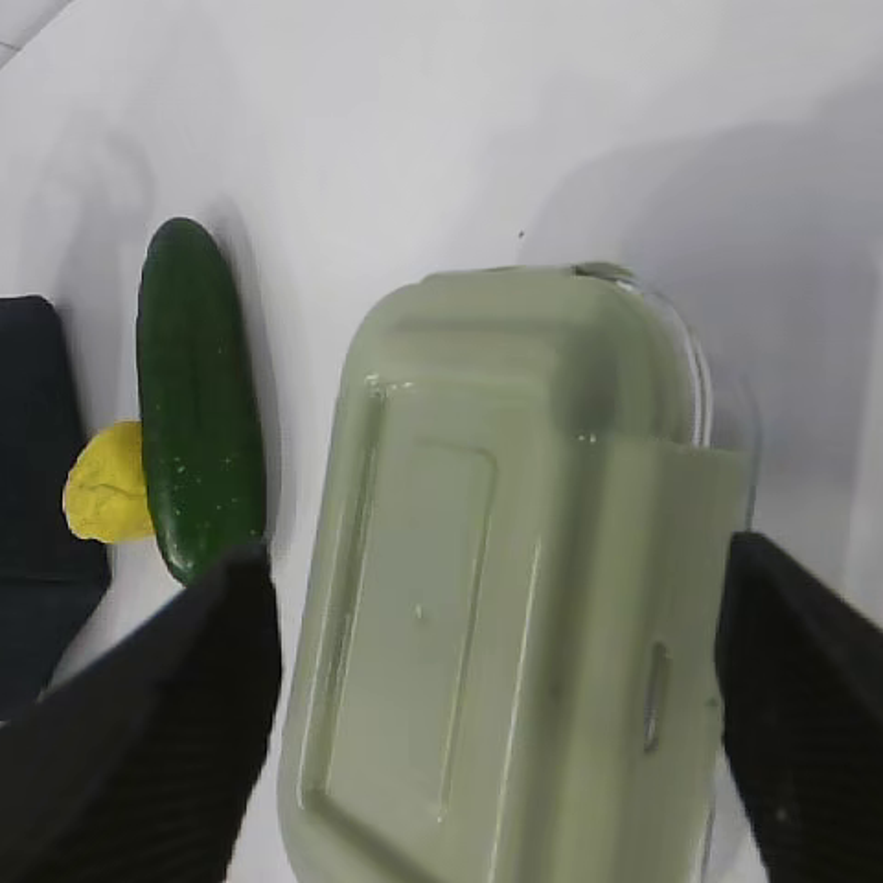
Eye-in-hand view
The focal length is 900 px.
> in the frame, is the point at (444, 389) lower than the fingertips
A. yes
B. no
B
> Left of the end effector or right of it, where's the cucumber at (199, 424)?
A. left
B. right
A
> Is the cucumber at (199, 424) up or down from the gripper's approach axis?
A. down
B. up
A
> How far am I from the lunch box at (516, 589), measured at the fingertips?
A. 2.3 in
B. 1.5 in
B
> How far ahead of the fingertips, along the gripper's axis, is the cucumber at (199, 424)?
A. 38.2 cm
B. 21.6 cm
B
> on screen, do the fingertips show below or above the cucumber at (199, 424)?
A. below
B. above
A
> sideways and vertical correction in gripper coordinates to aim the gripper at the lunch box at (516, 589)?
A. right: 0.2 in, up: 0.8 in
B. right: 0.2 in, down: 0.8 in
B
